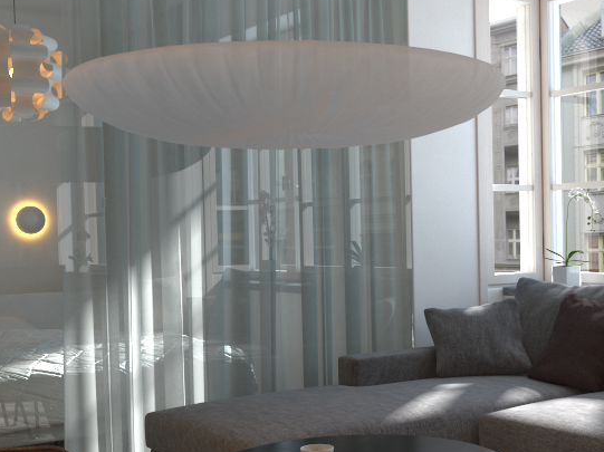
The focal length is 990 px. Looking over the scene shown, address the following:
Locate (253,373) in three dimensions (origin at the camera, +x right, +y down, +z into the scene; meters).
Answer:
(-0.22, 0.69, 4.64)

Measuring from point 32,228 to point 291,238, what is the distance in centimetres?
120

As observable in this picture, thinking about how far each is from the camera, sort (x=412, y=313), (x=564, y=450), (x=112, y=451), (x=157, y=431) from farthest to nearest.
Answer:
(x=412, y=313), (x=112, y=451), (x=157, y=431), (x=564, y=450)

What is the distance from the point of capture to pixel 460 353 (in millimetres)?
4585

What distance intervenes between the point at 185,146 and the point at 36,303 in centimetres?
94

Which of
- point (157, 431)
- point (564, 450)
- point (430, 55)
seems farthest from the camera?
point (157, 431)

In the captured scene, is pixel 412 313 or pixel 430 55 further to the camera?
pixel 412 313

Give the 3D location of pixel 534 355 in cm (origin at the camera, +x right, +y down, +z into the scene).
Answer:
(111, 62, 461)

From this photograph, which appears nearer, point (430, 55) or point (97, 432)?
point (430, 55)

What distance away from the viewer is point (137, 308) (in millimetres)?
4359

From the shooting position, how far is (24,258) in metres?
4.12

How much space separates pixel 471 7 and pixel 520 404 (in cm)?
236

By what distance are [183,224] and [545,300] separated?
1.75 m

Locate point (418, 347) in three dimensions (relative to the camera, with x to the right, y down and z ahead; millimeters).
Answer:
(571, 600, 4816)

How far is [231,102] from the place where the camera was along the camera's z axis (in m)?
2.86

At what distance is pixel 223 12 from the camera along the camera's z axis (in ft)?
15.1

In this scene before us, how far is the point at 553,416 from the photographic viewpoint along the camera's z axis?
359 cm

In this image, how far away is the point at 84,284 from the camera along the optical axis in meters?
4.25

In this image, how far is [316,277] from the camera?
190 inches

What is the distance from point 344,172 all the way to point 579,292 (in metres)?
1.29

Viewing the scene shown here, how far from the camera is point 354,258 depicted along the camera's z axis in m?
4.94

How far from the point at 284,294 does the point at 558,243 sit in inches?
1512

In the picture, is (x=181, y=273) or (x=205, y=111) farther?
(x=181, y=273)
